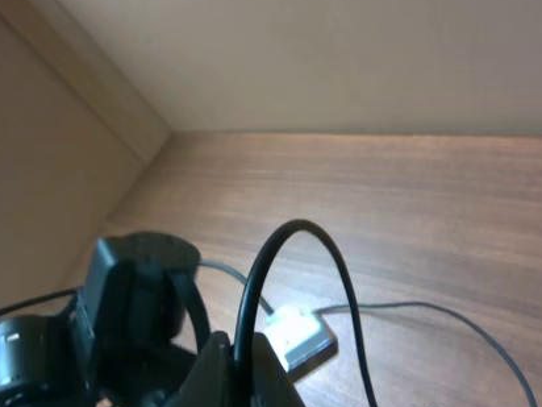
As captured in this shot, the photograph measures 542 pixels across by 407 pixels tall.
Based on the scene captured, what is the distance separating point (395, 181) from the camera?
61.3 centimetres

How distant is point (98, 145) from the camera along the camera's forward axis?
91.0 centimetres

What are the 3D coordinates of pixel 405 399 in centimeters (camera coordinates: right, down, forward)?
(13.3, 19.5, 43.6)

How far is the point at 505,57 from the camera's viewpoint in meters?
0.488

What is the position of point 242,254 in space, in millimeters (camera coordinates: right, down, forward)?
(-46, 81, 675)

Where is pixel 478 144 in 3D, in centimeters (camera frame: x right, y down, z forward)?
(27.3, -7.9, 58.1)

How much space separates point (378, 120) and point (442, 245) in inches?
9.51

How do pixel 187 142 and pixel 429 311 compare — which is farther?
pixel 187 142

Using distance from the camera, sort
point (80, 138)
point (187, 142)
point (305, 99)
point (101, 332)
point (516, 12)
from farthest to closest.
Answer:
1. point (187, 142)
2. point (80, 138)
3. point (305, 99)
4. point (516, 12)
5. point (101, 332)

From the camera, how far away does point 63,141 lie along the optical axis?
854 mm

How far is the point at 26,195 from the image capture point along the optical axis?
2.675 ft

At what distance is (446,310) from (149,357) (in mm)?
328

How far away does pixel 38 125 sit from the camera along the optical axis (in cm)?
81.4

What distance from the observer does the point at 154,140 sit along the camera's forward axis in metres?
1.006

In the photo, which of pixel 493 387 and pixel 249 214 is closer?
pixel 493 387

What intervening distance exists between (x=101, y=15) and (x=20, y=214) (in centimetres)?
41.6

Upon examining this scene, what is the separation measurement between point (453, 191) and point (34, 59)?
30.44 inches

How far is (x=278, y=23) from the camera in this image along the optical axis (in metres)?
0.598

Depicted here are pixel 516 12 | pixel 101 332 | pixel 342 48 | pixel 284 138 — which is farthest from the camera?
pixel 284 138

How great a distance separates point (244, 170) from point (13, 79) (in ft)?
1.542

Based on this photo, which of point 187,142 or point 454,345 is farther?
point 187,142

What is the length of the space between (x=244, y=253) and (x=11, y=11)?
62.1 cm

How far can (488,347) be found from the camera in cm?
43.0
